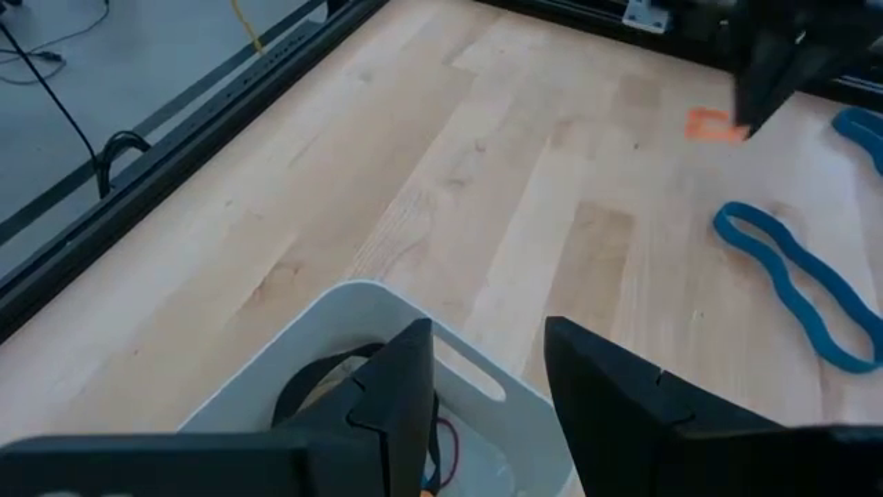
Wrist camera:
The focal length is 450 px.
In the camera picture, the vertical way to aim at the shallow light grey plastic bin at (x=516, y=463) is down.
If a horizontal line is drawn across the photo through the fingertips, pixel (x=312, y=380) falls below it.
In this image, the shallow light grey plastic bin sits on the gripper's right.
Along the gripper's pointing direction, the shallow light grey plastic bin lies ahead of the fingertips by 9.4 centimeters.
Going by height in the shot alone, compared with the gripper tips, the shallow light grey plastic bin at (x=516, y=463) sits lower.
